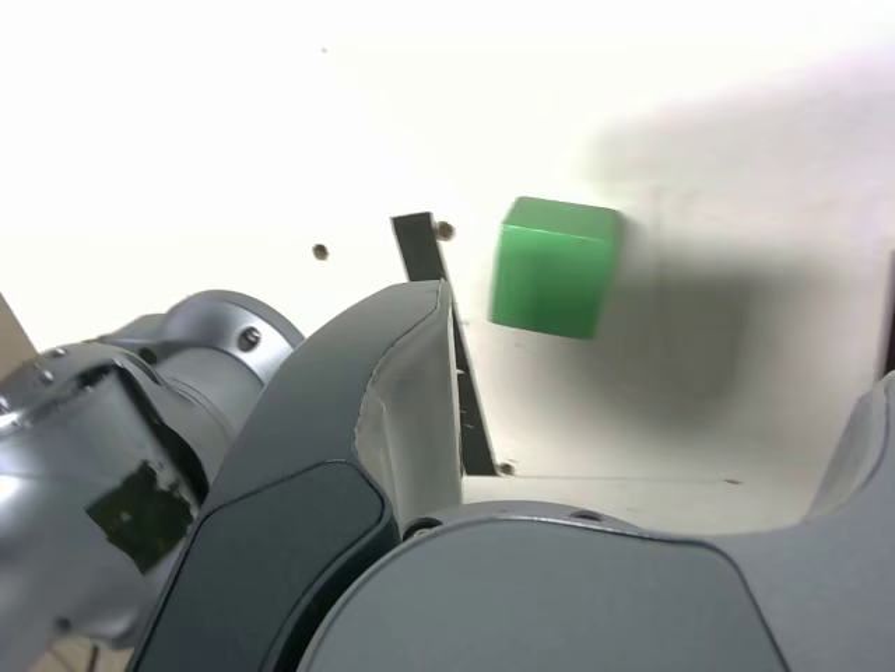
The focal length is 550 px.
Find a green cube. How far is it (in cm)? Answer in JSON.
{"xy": [557, 248], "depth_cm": 18.9}
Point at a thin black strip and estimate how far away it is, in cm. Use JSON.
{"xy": [414, 230], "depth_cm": 24.5}
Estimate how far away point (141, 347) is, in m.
0.286
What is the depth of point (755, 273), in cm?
21.3
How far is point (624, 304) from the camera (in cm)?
23.4
